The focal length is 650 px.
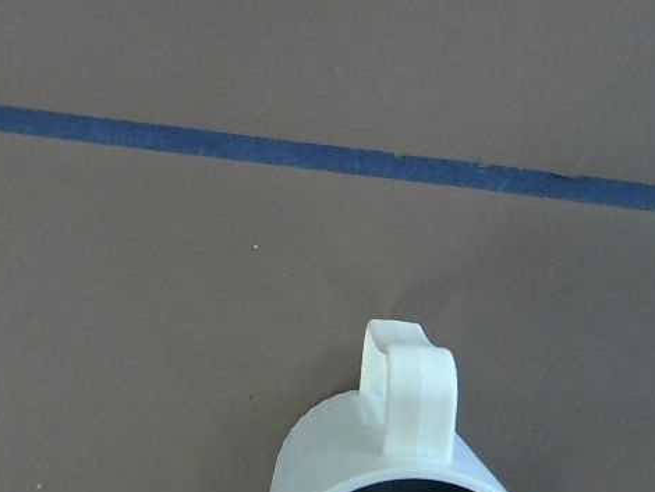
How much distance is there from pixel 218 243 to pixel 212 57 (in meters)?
0.072

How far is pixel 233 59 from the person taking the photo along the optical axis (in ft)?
0.830

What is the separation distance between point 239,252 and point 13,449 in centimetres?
12.3

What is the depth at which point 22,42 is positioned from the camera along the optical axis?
0.251 metres

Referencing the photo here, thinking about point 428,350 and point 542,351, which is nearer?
point 428,350

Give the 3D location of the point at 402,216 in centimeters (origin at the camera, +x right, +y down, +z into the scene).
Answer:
(2.9, -1.1, 25.6)

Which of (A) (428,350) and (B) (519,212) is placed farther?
(B) (519,212)

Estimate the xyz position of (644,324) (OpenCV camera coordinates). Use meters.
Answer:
(0.123, 0.031, 0.258)

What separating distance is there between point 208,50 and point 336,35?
50mm

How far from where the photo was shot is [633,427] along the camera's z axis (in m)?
0.259

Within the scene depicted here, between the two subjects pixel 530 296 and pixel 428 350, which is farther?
pixel 530 296

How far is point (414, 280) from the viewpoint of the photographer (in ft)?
0.841

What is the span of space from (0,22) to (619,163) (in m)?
0.246

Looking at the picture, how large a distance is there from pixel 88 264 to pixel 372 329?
11.6cm

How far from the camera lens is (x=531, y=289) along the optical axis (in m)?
0.257

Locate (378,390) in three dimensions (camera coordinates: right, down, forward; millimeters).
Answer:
(18, 52, 233)

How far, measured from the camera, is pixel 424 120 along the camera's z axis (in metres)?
0.255

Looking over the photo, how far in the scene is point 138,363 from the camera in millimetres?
255

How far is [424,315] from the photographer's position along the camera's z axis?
0.257 meters

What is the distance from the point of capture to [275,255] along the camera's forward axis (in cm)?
25.5

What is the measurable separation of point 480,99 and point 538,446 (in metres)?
0.138
